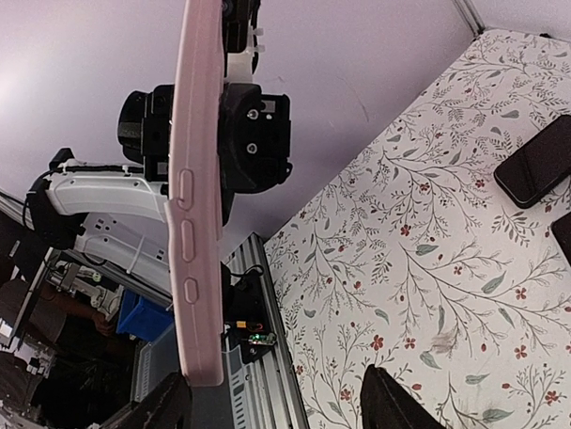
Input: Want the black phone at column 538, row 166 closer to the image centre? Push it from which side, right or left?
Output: right
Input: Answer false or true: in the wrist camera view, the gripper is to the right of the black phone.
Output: false
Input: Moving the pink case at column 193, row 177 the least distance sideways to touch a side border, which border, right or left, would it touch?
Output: left
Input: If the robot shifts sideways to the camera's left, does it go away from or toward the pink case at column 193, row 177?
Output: toward
